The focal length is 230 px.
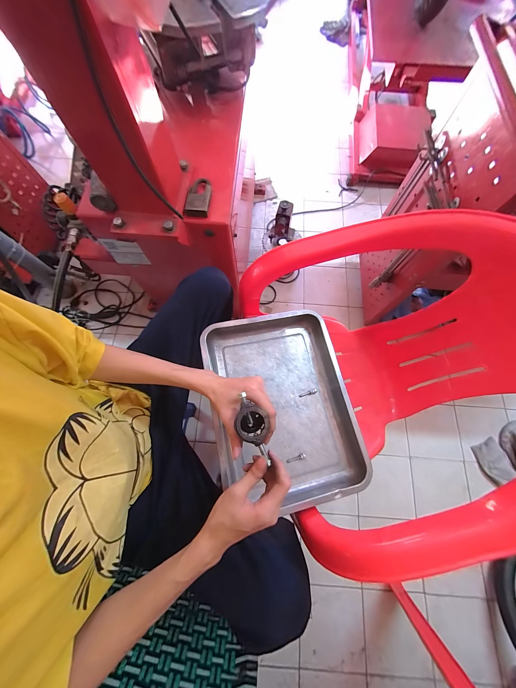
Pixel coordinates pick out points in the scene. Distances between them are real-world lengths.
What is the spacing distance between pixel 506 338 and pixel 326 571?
2.972 feet

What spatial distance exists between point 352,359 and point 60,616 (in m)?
0.618

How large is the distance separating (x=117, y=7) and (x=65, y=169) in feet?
5.422

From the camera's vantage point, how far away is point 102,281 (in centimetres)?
108.1

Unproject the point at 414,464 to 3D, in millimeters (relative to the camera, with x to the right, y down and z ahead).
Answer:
(576, 444, 857)

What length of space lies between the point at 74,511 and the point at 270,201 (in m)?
1.387

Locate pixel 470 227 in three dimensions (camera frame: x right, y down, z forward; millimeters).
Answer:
(322, -176, 352)

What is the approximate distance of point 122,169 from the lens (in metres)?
0.420

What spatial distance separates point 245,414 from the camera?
0.331 meters

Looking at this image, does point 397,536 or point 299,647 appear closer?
point 397,536

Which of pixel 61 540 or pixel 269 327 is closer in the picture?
pixel 61 540

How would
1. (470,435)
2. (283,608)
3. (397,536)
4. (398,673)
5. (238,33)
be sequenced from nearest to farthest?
(397,536) < (283,608) < (238,33) < (398,673) < (470,435)

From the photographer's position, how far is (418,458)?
0.873 m

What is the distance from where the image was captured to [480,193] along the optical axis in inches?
17.92

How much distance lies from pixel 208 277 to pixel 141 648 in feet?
2.672

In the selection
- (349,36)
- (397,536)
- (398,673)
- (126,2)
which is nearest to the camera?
(126,2)

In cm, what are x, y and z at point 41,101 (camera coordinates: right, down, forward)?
(-138.5, -155.4, 148.7)

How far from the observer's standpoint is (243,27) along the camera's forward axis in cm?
47.9

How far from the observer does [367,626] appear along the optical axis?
740 mm

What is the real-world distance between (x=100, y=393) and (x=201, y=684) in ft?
2.034

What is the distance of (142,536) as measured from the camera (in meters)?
0.412

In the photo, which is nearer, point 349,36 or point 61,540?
point 61,540

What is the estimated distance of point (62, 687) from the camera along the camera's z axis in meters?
0.235
